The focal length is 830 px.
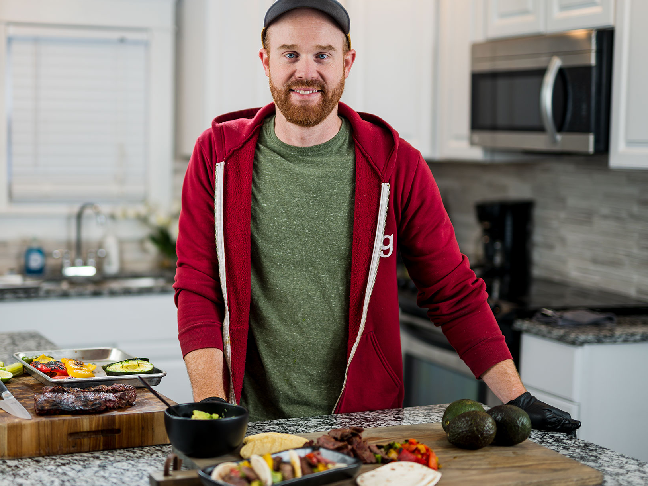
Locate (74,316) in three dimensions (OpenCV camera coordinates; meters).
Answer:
(-1.05, 0.31, 3.46)

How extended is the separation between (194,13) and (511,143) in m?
1.60

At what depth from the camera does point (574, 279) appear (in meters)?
3.63

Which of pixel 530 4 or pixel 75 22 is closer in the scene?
pixel 530 4

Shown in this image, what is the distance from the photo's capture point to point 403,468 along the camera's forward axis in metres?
1.26

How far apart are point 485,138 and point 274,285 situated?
1949 millimetres

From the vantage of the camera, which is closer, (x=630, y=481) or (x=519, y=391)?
(x=630, y=481)

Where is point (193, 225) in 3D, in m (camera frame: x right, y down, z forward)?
(-0.29, -0.04, 1.84)

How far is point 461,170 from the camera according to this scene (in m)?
4.35

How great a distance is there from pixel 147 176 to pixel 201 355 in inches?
101

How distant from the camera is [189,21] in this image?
396cm

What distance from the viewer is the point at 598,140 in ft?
9.76

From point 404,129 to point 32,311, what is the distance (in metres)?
1.86

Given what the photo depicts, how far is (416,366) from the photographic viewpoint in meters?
3.61

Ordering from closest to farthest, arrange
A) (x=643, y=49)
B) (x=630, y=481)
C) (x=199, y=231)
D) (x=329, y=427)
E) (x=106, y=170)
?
(x=630, y=481)
(x=329, y=427)
(x=199, y=231)
(x=643, y=49)
(x=106, y=170)

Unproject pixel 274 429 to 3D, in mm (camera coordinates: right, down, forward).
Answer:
(-91, 341, 1515)

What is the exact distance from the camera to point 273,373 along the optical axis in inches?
72.6

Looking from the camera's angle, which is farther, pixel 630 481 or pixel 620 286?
pixel 620 286

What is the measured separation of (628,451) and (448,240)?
4.66ft

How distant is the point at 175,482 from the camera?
3.94 ft

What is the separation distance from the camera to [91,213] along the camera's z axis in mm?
4022

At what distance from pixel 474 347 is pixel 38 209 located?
2.80m

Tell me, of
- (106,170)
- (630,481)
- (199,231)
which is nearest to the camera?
(630,481)
